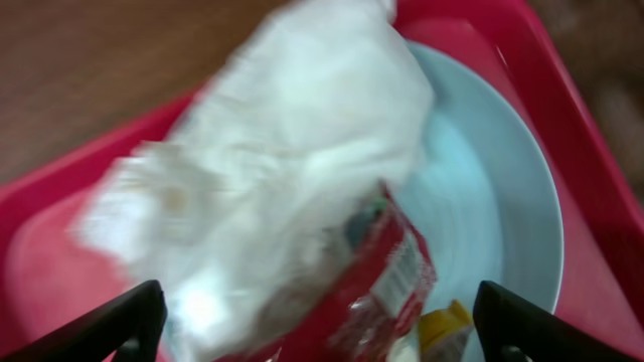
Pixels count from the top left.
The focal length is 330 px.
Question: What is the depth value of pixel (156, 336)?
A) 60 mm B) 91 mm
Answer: B) 91 mm

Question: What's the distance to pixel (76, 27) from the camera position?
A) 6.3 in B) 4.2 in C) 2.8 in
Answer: A) 6.3 in

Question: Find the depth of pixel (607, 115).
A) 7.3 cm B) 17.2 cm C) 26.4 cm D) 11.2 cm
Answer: B) 17.2 cm

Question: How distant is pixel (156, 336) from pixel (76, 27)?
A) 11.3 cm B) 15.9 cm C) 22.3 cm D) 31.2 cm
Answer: B) 15.9 cm

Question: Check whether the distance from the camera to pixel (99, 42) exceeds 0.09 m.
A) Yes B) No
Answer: A) Yes

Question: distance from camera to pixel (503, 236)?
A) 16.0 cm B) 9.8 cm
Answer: A) 16.0 cm

